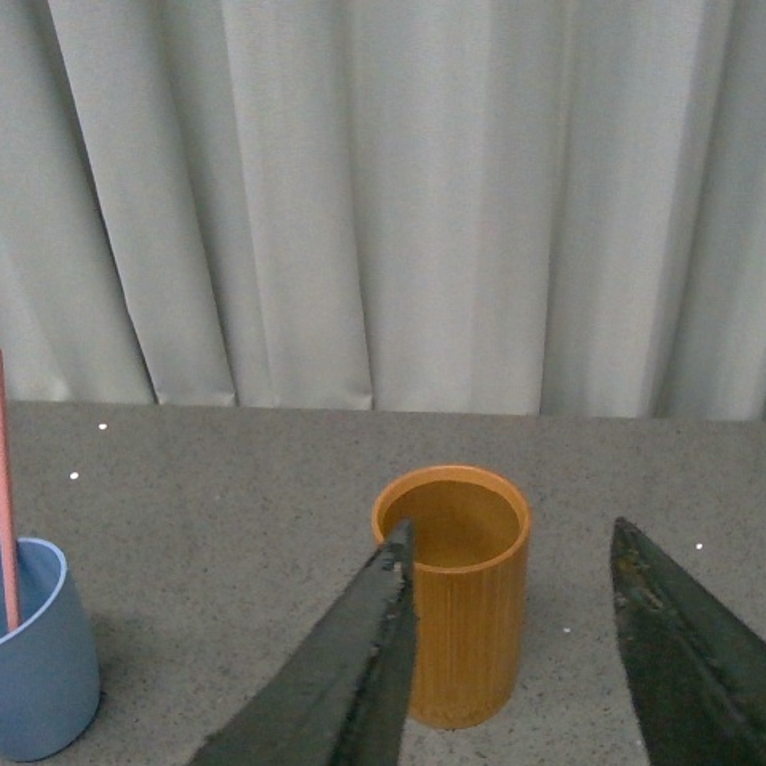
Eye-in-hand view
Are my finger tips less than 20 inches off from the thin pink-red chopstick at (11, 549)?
yes
